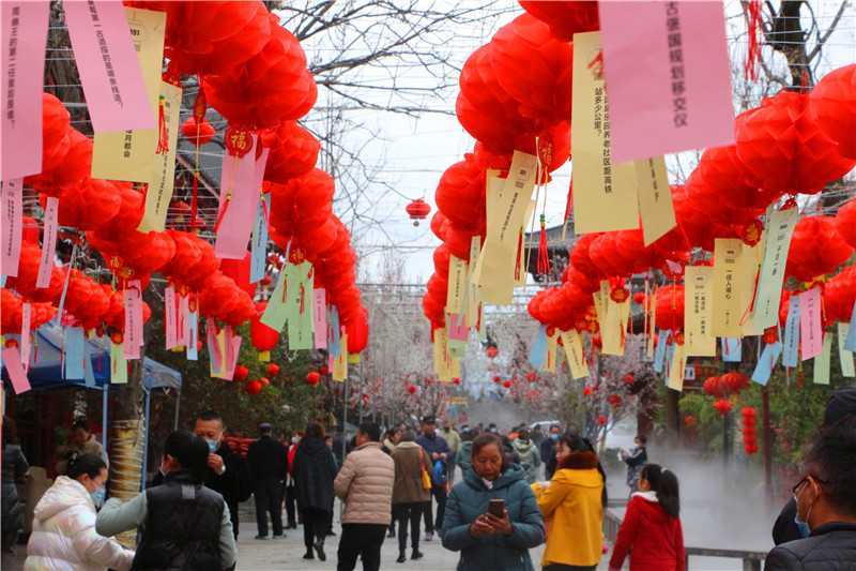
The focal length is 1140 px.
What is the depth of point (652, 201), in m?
3.61
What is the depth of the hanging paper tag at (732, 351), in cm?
1218.8
